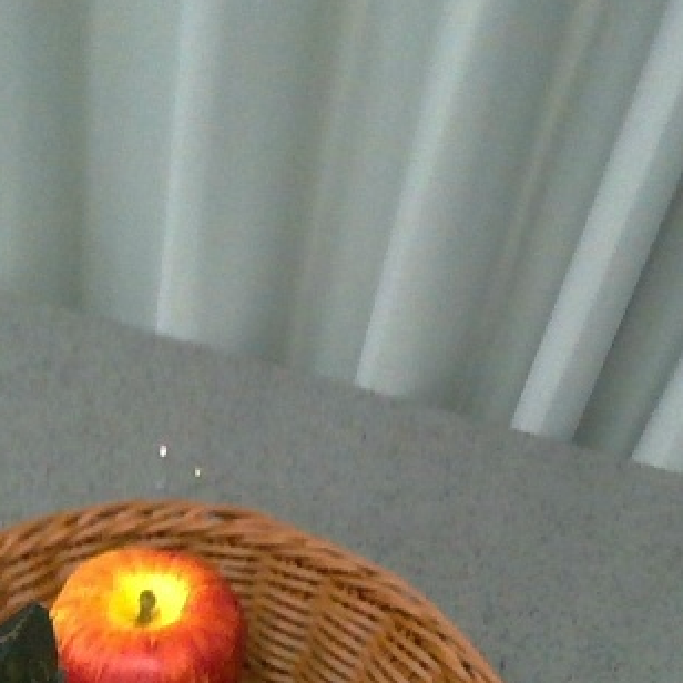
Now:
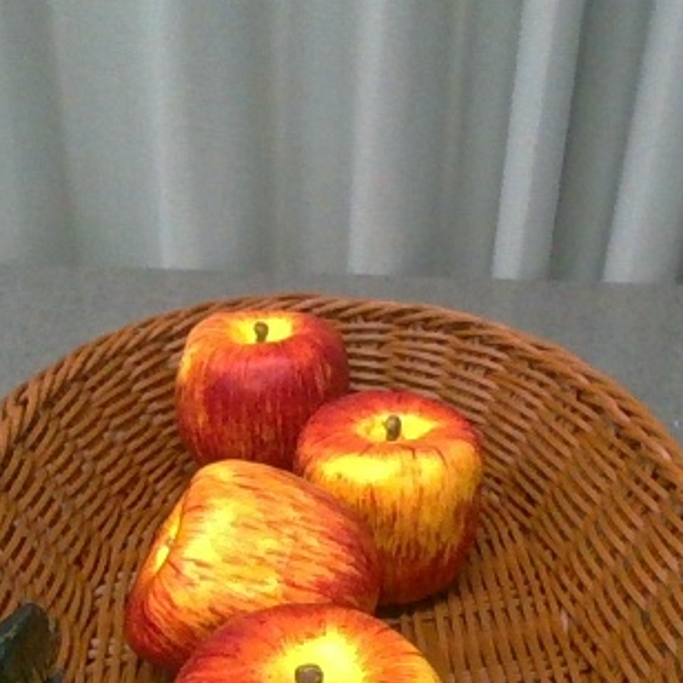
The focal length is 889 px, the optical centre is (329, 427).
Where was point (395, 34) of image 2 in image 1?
[459, 153]
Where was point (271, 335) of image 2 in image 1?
[156, 614]
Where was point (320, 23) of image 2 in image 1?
[381, 112]
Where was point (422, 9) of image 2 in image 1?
[497, 130]
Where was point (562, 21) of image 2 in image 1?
[654, 183]
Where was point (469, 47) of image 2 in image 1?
[544, 176]
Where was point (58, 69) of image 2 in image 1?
[85, 94]
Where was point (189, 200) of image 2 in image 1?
[197, 271]
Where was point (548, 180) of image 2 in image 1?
[598, 343]
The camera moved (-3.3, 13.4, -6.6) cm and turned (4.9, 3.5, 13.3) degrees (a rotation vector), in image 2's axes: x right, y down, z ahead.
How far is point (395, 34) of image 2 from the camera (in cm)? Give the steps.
In image 1: (459, 153)
Lens distortion: small
Corrected for the turn = (459, 153) rotated by (-4.9, -3.5, -13.3) degrees = (346, 219)
Shift in y = 219 - 34 = 185 px
Pixels from centre = 219 - 427 = -208 px
Depth = (focal length × move down - pixels from centre × move ahead) / shift = (889 × 13.4 - (-208) × (-6.6)) / 185 = (11912.6 - 1372.8) / 185 = 10539.8 / 185 = 57.0 cm
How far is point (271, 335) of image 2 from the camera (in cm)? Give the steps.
In image 1: (156, 614)
Lens distortion: small
Corrected for the turn = (156, 614) rotated by (-4.9, -3.5, -13.3) degrees = (153, 740)
Shift in y = 740 - 335 = 405 px
Pixels from centre = 740 - 427 = 313 px
Depth = (focal length × move down - pixels from centre × move ahead) / shift = (889 × 13.4 - 313 × (-6.6)) / 405 = (11912.6 - (-2065.8)) / 405 = 13978.4 / 405 = 34.5 cm
